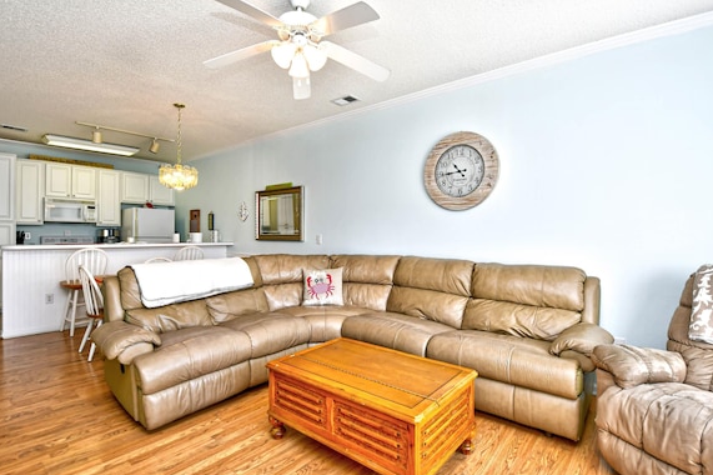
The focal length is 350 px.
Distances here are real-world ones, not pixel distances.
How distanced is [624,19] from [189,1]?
2865mm

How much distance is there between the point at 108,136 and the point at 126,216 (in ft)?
5.32

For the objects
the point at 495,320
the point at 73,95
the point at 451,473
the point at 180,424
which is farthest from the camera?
the point at 73,95

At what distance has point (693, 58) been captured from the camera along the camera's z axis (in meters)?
2.39

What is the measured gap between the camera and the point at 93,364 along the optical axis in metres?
3.38

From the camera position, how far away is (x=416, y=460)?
63.1 inches

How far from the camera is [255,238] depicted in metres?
5.56

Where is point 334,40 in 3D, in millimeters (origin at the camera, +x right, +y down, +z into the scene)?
(-169, -1478, 2604)

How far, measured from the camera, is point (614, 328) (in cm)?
269

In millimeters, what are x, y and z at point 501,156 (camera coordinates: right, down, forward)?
(1323, -740, 3215)

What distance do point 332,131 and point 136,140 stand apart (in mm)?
3317

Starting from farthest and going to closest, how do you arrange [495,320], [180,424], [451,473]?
1. [495,320]
2. [180,424]
3. [451,473]

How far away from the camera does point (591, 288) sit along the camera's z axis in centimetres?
260

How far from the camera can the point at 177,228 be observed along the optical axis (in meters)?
7.24

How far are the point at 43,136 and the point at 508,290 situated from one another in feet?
21.9

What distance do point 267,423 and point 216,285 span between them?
1386 mm

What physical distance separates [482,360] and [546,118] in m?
2.08

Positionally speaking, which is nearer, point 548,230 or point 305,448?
point 305,448

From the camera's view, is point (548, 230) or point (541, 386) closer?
point (541, 386)

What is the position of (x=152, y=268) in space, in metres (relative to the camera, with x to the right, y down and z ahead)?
(-1.70, 0.25, 2.96)

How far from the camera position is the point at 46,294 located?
4.43m

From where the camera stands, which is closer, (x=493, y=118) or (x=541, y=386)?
(x=541, y=386)

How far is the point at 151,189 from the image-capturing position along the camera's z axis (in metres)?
6.78
